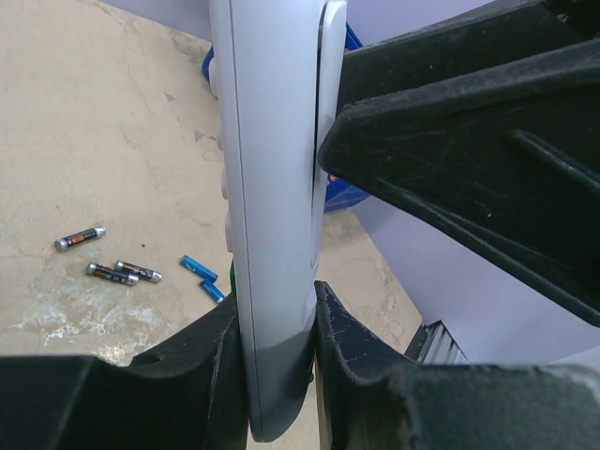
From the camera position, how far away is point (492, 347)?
0.746 metres

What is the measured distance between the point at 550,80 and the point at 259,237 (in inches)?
2.44

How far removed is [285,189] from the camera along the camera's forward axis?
0.238 feet

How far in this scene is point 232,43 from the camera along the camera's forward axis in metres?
0.060

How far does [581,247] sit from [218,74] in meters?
0.090

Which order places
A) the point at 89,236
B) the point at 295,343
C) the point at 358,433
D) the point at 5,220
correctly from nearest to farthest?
the point at 358,433, the point at 295,343, the point at 5,220, the point at 89,236

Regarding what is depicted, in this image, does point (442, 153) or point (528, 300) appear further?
point (528, 300)

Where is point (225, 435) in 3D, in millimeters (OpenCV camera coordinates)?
(-19, 48, 84)

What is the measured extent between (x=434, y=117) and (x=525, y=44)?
0.178 feet

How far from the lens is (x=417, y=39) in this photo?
97 millimetres

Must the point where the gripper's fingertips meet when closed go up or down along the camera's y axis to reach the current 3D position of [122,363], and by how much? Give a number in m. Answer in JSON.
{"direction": "down", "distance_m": 0.084}

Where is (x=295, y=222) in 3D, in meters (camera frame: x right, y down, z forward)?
(-0.002, -0.001, 0.078)

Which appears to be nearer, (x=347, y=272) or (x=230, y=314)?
(x=230, y=314)

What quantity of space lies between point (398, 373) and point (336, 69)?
58 millimetres

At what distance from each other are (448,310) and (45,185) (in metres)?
0.734

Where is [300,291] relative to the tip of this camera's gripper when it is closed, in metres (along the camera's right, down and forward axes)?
(0.007, -0.009, -0.058)

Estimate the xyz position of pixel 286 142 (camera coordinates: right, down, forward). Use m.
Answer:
(-0.004, -0.016, 0.068)

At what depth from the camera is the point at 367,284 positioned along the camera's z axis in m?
0.659

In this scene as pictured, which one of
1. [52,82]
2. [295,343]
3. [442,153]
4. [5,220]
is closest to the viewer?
[442,153]

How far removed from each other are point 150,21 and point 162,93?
185mm

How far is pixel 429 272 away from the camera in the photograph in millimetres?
771

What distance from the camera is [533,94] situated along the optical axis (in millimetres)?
66

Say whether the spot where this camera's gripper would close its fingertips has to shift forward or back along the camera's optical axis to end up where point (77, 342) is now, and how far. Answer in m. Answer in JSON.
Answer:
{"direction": "forward", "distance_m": 0.128}

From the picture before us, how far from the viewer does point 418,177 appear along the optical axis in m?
0.075

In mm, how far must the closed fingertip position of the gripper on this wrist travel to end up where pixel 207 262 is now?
285

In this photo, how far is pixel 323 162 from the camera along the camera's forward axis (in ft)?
0.243
